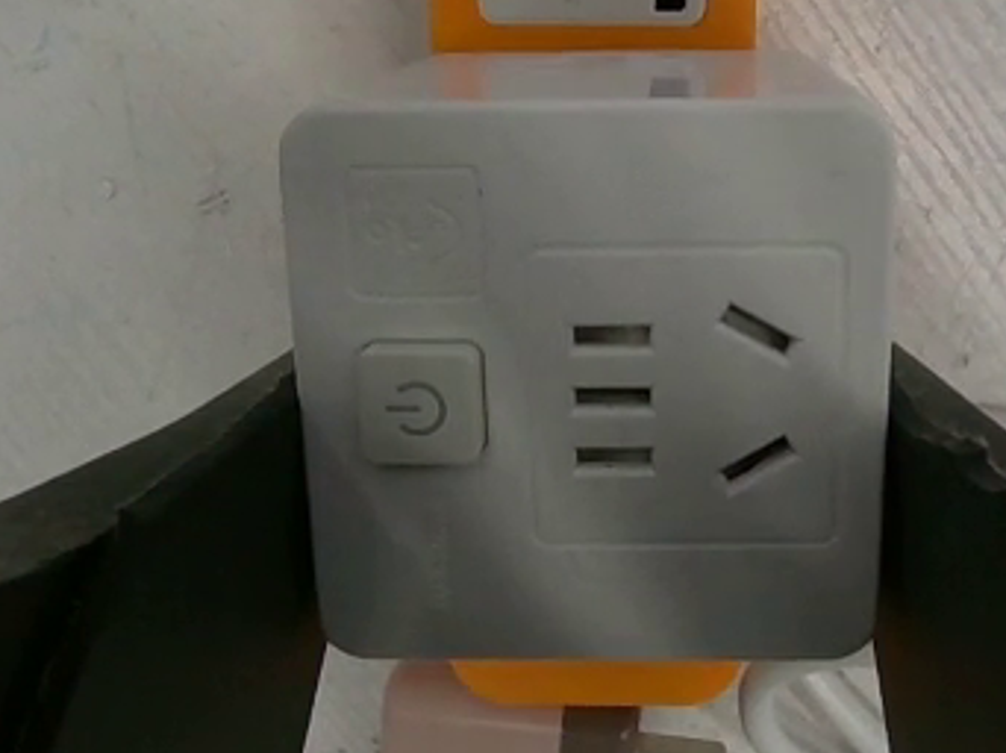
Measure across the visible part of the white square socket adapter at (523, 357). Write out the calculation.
Actual span ≈ 5.8 cm
Opposite edges: (295, 357), (886, 357)
Span in the image = 886 − 295 = 591 px
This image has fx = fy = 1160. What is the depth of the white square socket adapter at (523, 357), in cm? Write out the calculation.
Depth = focal length × actual span / span in the image = 1160 × 5.8 / 591 = 11.4 cm
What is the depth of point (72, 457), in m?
0.22
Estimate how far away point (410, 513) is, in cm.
11.6
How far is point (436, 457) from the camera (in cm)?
11.4
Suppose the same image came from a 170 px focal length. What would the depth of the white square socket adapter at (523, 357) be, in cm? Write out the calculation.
Depth = focal length × actual span / span in the image = 170 × 5.8 / 591 = 1.7 cm
